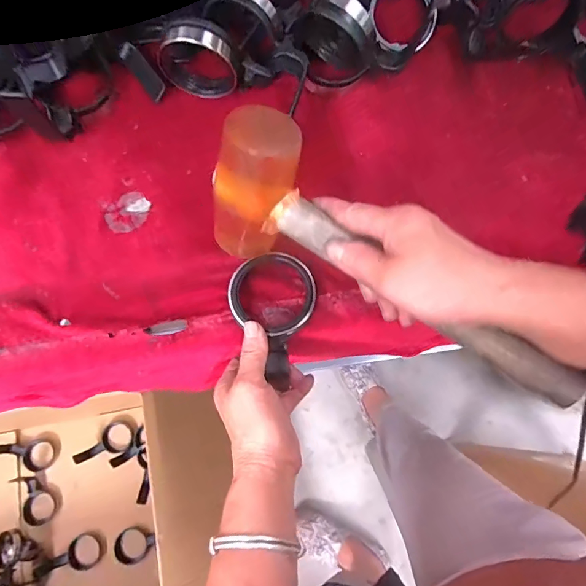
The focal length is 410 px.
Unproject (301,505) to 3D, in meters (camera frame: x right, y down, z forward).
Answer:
(0.021, 0.497, 0.951)

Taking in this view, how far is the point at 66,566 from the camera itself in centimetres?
91.4

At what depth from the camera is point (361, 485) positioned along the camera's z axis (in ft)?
3.237

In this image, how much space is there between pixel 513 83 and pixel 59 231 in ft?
1.525

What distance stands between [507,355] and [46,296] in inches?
13.90

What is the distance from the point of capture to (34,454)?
947 mm

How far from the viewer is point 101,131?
0.382 metres

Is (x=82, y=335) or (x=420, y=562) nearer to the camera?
(x=82, y=335)

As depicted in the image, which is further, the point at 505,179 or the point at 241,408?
the point at 505,179

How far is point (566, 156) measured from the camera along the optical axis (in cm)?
39.2

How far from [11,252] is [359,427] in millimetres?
855

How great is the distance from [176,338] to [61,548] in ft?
2.920

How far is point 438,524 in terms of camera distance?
0.493 m

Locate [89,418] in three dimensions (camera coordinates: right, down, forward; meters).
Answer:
(-0.504, 0.312, 1.007)

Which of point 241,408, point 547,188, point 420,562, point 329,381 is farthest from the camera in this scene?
point 329,381

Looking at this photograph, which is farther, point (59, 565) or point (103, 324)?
point (59, 565)

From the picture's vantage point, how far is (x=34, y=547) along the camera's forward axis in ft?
2.918

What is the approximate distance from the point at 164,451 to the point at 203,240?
409 millimetres

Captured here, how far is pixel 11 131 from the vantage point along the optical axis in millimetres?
367

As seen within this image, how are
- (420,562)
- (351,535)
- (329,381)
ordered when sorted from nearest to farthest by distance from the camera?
(420,562), (351,535), (329,381)

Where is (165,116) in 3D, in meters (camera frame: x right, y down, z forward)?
(-0.123, -0.170, 0.391)

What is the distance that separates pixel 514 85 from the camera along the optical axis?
0.414 metres

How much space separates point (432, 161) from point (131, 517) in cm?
96.7
